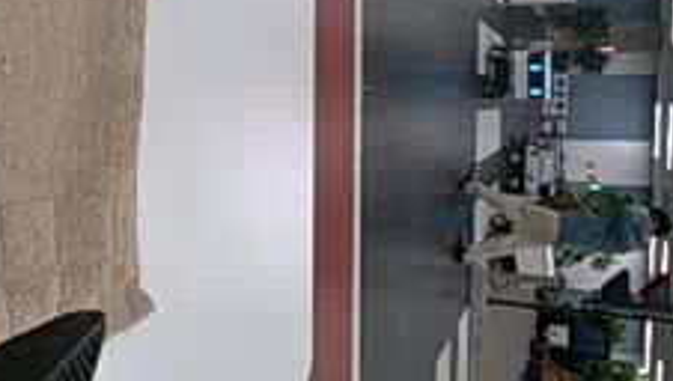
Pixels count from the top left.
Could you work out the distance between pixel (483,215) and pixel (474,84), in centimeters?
~154.2 centimeters.

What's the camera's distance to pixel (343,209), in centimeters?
~309.2 centimeters.

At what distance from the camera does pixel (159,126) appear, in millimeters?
~368 millimeters.

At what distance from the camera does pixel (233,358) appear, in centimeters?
~45.9 centimeters.

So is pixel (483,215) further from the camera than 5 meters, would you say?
Yes.

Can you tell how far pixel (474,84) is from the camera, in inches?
~250.7 inches.

